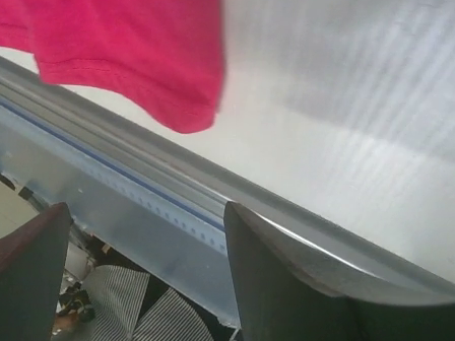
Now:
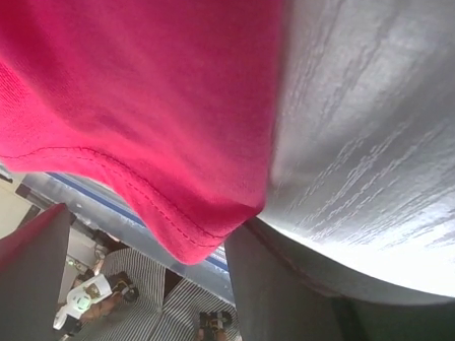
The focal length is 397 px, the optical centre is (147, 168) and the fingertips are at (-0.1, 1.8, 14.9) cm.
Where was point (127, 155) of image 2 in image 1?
[134, 60]
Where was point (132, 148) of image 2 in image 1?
[139, 46]
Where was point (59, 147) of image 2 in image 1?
[85, 58]
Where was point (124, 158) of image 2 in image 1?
[132, 64]
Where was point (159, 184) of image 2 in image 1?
[158, 76]
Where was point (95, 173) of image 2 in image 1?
[108, 83]
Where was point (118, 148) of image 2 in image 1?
[128, 55]
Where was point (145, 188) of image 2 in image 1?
[147, 82]
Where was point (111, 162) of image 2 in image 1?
[122, 70]
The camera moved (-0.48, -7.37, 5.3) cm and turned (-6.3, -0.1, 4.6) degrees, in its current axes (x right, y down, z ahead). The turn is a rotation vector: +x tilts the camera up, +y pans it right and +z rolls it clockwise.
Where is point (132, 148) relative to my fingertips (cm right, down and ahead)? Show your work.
In image 1: (139, 46)
Lens distortion: small
With the camera's turn undone = (139, 46) rotated by (6.3, 0.1, -4.6) degrees = (127, -3)
Shift in y = -3 - 148 = -151 px
Pixels from centre = -3 - 168 = -171 px
Depth = (focal length × move down - pixels from centre × move ahead) / shift = (397 × (-7.37) - (-171) × 5.3) / (-151) = (-2925.89 - (-906.3)) / (-151) = -2019.59 / (-151) = 13.4 cm
Right of the camera = (x - centre x) × depth / focal length = (132 - 147) × 13.4 / 397 = -0.5 cm
Down from the camera = (y - centre y) × depth / focal length = (148 - 168) × 13.4 / 397 = -0.7 cm
Offset = (right, down, depth) - fingertips = (-0.5, -0.7, 13.4) - (-0.1, 1.8, 14.9) = (-0.4, -2.5, -1.5) cm
Would the fingertips close on that exact spot? no
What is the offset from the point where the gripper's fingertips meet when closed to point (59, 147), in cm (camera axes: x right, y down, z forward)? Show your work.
In image 1: (85, 58)
Lens distortion: small
With the camera's turn undone = (85, 58) rotated by (6.3, 0.1, -4.6) degrees = (73, 15)
Shift in y = 15 - 147 = -132 px
Pixels from centre = 15 - 168 = -153 px
Depth = (focal length × move down - pixels from centre × move ahead) / shift = (397 × (-7.37) - (-153) × 5.3) / (-132) = (-2925.89 - (-810.9)) / (-132) = -2114.99 / (-132) = 16.0 cm
Right of the camera = (x - centre x) × depth / focal length = (59 - 147) × 16.0 / 397 = -3.5 cm
Down from the camera = (y - centre y) × depth / focal length = (147 - 168) × 16.0 / 397 = -0.8 cm
Offset = (right, down, depth) - fingertips = (-3.5, -0.8, 16.0) - (-0.1, 1.8, 14.9) = (-3.4, -2.6, 1.1) cm
Would the fingertips close on that exact spot? no
